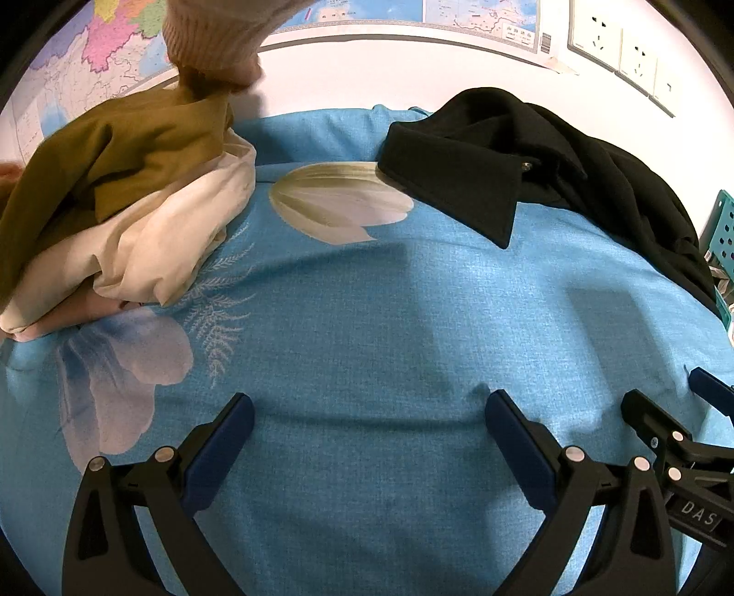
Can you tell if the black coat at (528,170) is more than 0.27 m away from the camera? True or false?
false
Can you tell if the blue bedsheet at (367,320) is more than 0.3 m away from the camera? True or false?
false
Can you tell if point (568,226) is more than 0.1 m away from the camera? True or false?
true
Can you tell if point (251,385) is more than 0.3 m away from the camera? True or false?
false
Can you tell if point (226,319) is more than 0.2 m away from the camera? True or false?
false
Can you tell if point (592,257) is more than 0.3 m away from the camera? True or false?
false
